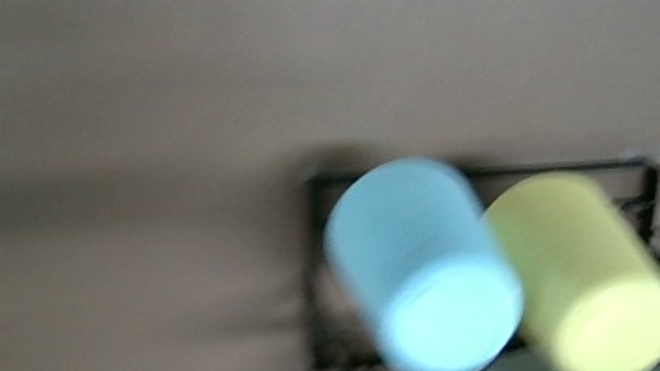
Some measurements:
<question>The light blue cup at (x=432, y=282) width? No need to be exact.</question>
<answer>7cm</answer>
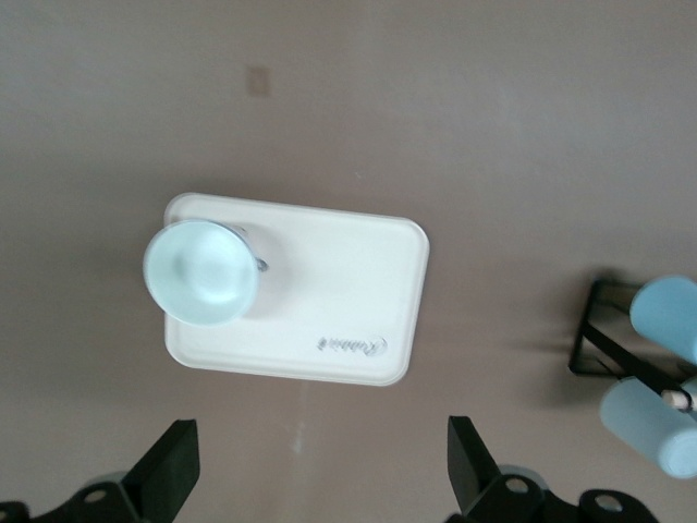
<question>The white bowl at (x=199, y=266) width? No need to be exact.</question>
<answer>12cm</answer>
